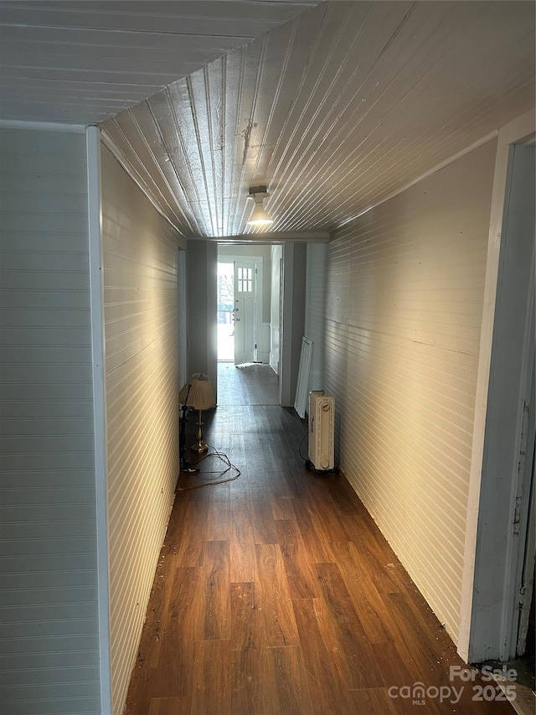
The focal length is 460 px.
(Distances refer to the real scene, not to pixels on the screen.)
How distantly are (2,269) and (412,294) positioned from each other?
6.71ft

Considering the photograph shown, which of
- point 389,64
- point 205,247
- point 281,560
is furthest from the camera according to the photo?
point 205,247

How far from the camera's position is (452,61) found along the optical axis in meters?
1.21

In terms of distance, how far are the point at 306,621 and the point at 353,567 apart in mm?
561

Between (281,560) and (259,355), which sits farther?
(259,355)

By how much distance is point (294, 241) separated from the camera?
16.4 ft

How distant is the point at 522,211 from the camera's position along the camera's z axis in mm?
1758

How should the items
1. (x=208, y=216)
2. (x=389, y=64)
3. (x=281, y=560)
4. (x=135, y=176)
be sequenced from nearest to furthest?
(x=389, y=64) < (x=135, y=176) < (x=281, y=560) < (x=208, y=216)

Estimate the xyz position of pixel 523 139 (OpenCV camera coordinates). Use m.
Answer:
(0.91, -0.77, 1.65)

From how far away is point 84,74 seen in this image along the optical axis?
1.16 metres

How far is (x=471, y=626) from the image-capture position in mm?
2012

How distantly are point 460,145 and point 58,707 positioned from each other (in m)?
2.66

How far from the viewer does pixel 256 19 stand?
967 millimetres

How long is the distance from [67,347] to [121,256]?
50cm

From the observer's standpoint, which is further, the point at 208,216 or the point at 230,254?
the point at 230,254

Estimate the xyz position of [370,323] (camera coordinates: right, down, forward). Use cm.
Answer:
(77, -25, 347)

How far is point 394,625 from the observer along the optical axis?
7.59 feet

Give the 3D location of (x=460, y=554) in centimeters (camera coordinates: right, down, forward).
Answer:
(86, 88, 208)

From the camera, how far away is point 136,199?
7.18 feet

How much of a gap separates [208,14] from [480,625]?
7.80ft

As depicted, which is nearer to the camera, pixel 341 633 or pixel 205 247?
pixel 341 633

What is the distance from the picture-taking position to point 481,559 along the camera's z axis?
1953mm

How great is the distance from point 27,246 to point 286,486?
2993 millimetres
